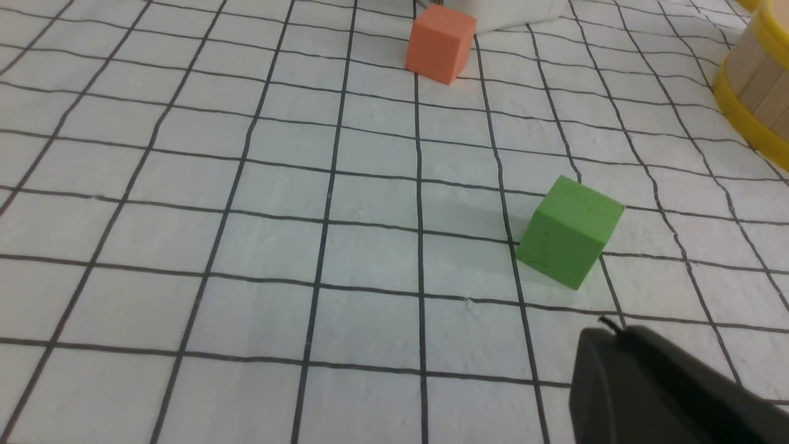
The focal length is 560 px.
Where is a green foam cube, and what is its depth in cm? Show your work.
Pixel: (570, 230)
Edge pixels: (545, 274), (591, 188)
Apparent size = sqrt((591 - 545)^2 + (274 - 188)^2) = 98 px
True size ≈ 4.8 cm
Depth = focal length * true size / apparent size = 560 * 4.8 / 98 = 27.4 cm
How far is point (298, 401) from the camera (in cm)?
21.3
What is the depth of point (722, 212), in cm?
33.7
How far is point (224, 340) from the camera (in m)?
0.227
